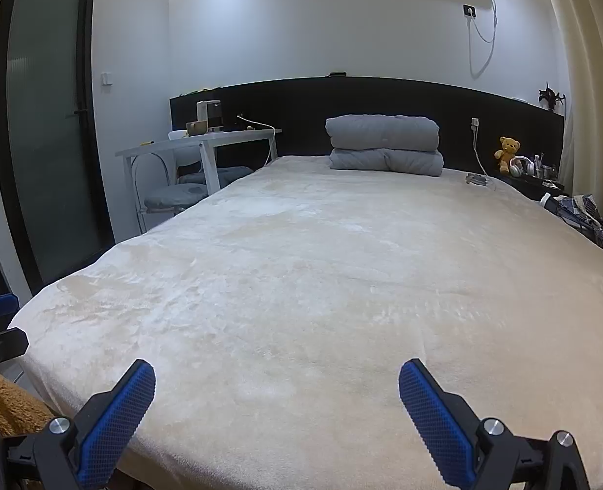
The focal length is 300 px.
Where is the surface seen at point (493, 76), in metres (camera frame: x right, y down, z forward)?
(1.361, -1.225, 1.556)

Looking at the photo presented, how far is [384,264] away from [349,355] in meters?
0.223

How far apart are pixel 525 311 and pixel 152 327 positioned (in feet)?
1.808

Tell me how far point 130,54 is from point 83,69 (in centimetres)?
46.7

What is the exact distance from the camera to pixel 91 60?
1274 millimetres

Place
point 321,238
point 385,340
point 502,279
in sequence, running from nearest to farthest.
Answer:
point 385,340
point 502,279
point 321,238

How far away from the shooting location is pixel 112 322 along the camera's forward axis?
35.9 centimetres

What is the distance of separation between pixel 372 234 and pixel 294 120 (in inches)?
63.51

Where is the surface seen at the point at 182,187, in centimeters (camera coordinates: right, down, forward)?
(-67.2, -34.1, 161.7)

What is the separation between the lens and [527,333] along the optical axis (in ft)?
1.047

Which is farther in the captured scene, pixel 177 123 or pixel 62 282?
pixel 177 123

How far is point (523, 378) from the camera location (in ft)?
0.828

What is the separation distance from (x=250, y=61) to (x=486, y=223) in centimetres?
197.8

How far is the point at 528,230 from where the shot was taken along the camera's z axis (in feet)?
2.408

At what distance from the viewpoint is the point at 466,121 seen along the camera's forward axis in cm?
169.7

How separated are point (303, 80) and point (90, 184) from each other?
154.4 centimetres

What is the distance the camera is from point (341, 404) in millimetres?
259

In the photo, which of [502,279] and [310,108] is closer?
[502,279]

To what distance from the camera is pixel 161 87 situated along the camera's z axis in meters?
1.997

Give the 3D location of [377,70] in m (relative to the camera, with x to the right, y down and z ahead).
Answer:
(0.539, -1.202, 1.771)

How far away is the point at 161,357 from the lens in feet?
1.004

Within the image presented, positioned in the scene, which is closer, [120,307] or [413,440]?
[413,440]

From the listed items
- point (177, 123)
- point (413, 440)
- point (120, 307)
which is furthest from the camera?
point (177, 123)
